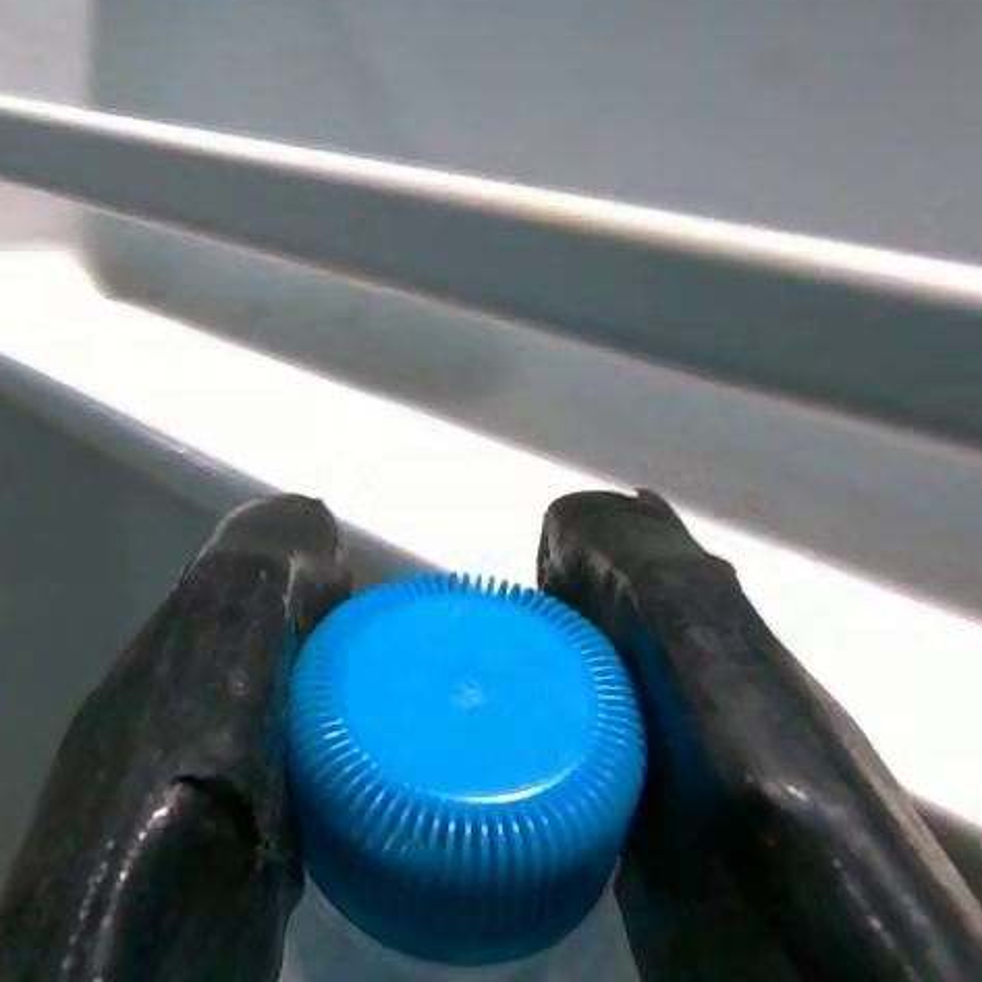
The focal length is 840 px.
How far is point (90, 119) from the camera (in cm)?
16.8
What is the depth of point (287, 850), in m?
0.064
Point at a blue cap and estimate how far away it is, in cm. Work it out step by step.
Position in the image: (464, 756)
Opposite edges: (289, 771), (644, 771)
Size in pixels = 644 − 289 = 355 px
Actual size ≈ 2.8 cm
Depth = focal length × actual size / size in pixels = 840 × 2.8 / 355 = 6.6 cm
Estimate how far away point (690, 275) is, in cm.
9.7
